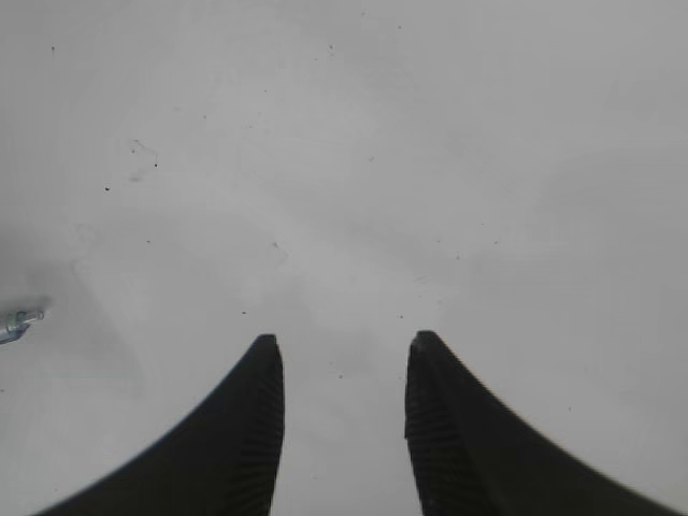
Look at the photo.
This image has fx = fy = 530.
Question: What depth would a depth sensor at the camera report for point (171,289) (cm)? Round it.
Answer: 30

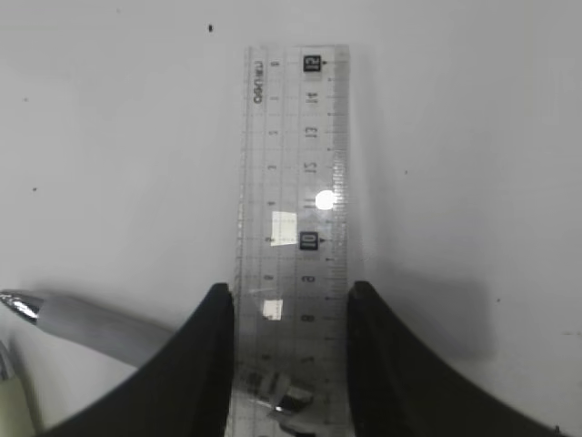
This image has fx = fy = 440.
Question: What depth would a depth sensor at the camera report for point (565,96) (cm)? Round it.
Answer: 12

